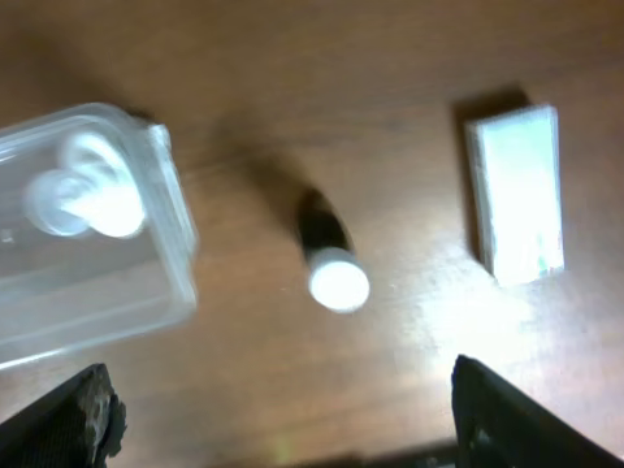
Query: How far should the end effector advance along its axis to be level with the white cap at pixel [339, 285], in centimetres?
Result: 12.9 cm
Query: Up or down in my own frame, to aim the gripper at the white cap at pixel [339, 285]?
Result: down
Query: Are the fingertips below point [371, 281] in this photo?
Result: yes
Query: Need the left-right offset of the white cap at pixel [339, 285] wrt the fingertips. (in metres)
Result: right by 0.040 m
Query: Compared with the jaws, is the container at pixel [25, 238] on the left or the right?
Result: left
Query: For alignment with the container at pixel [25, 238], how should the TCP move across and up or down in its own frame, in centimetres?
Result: left by 19.8 cm / down by 7.5 cm
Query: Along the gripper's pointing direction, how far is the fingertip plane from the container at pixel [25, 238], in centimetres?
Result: 23.6 cm
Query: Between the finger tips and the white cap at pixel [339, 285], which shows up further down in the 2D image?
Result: the finger tips
